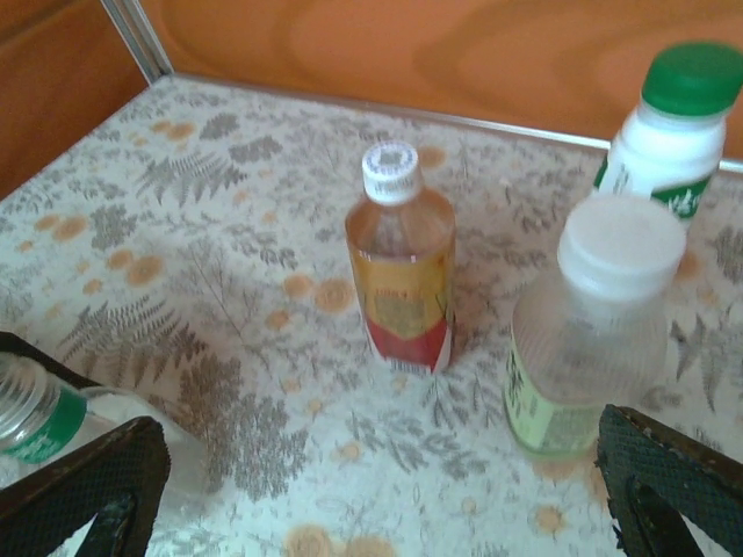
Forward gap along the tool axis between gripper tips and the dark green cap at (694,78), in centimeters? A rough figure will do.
The dark green cap at (694,78) is 15 cm ahead.

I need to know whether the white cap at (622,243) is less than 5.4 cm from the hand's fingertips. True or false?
False.

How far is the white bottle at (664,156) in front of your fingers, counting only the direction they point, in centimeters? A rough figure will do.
Still 16 cm.

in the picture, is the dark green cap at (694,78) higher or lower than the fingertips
The dark green cap at (694,78) is higher in the picture.

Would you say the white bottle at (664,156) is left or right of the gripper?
The white bottle at (664,156)? right.

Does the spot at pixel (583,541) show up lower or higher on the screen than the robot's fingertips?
In the image, the spot at pixel (583,541) appears lower than the robot's fingertips.

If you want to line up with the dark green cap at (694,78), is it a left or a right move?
Should be right.

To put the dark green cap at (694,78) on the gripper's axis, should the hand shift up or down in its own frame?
To aim directly at the dark green cap at (694,78), the end effector must shift, in its own frame, up.

